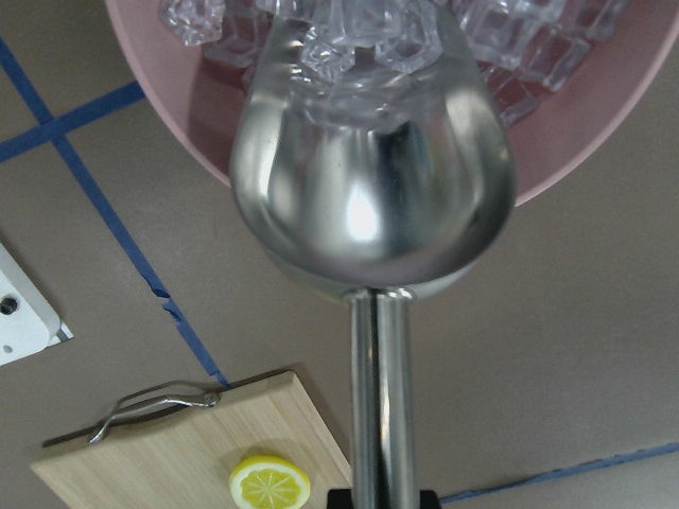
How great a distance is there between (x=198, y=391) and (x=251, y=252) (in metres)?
0.134

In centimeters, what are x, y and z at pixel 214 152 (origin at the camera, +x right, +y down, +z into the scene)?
(-5.1, -4.1, 19.7)

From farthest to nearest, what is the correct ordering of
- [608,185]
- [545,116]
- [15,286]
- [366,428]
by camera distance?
[15,286] → [608,185] → [545,116] → [366,428]

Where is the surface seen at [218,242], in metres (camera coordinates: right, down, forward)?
(-0.079, -0.007, 0.317)

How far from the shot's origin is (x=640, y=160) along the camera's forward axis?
28.3 cm

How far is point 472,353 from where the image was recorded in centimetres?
35.3

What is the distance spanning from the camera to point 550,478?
412 mm

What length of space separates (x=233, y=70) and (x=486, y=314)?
226 millimetres

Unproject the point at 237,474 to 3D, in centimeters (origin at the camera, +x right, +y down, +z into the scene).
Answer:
(-7.9, 17.0, 37.5)

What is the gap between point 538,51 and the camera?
20.2 cm

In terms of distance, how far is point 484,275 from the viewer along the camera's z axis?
322 mm

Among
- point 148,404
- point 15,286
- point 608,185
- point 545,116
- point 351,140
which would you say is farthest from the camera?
point 148,404

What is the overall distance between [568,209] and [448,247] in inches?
7.73

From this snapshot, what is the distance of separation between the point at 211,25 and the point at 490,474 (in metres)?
0.394

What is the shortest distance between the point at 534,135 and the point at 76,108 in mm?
246

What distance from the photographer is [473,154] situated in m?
0.144

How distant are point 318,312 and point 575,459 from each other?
25.1 cm

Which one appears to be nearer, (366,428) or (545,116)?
(366,428)

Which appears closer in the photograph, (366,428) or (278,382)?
(366,428)

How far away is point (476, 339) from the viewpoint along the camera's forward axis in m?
0.347

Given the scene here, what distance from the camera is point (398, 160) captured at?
137mm

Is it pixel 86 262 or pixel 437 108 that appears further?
pixel 86 262

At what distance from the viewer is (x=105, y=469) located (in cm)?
40.0
